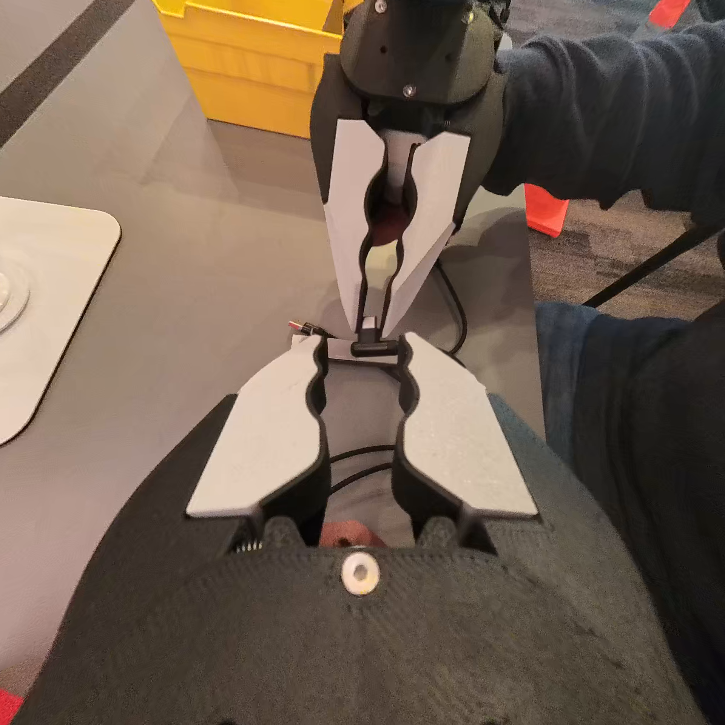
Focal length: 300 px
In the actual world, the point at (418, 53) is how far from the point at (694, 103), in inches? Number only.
9.3
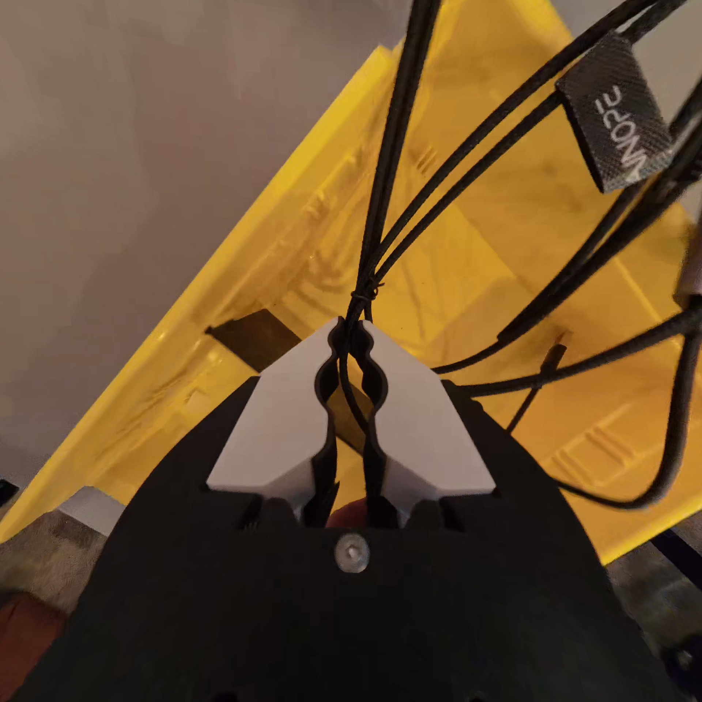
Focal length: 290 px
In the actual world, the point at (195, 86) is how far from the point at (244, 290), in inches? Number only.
5.2
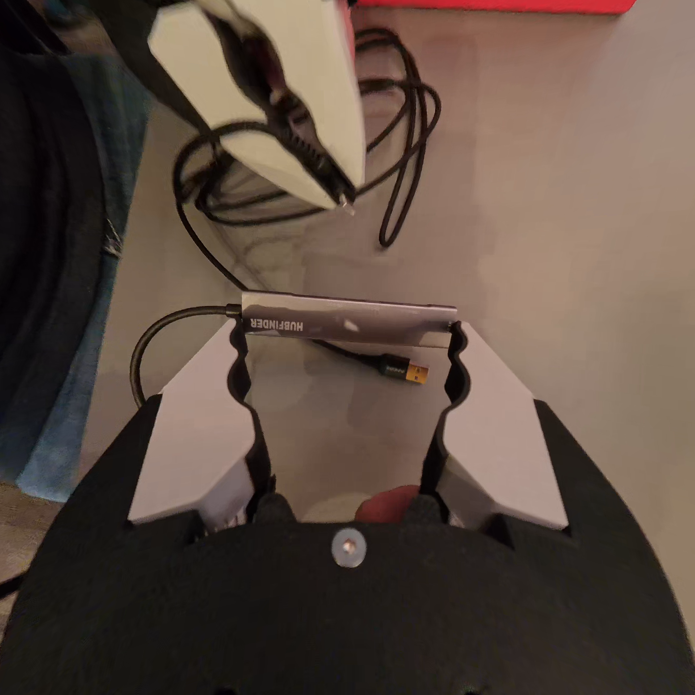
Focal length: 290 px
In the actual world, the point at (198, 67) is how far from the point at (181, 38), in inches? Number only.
0.4
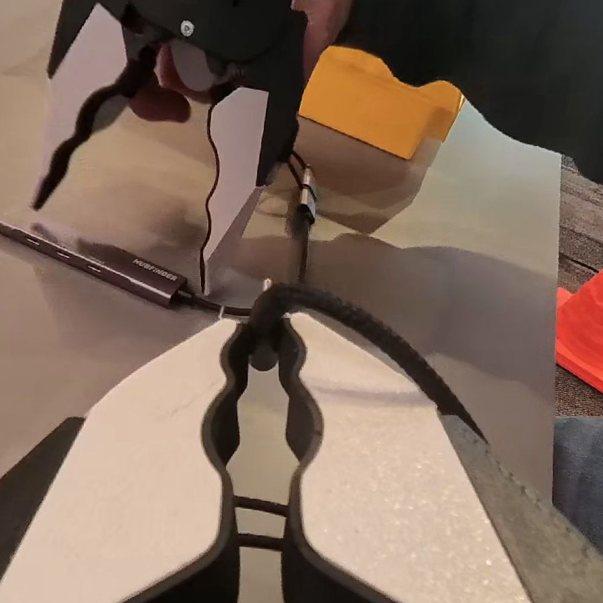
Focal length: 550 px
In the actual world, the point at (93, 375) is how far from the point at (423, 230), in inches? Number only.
10.1
